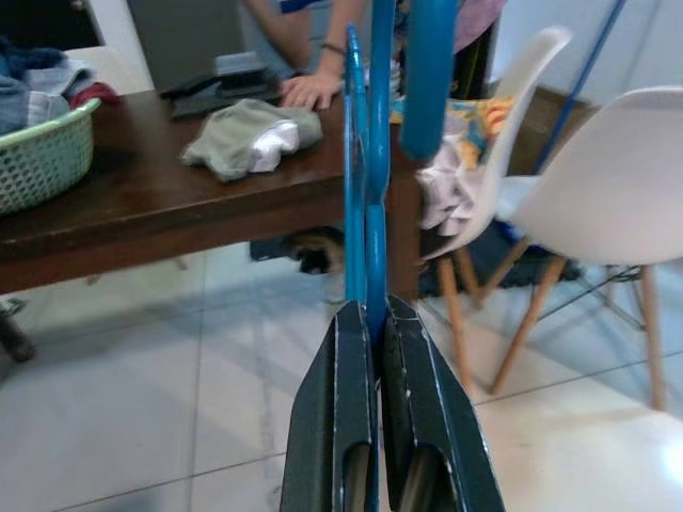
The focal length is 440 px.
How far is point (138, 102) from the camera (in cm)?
88.9
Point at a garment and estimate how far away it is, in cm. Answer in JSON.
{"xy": [242, 139], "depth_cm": 51.9}
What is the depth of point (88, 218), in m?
0.469
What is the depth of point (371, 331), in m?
0.095
